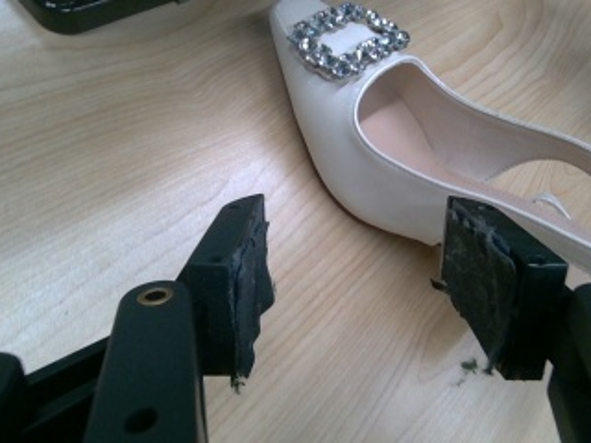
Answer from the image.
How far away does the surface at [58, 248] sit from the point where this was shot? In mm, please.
155
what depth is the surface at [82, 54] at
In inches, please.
7.3
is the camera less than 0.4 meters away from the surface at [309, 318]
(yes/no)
yes
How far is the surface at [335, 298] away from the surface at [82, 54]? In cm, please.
16.1
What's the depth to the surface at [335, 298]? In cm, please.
18.6
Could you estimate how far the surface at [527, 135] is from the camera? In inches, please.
7.0
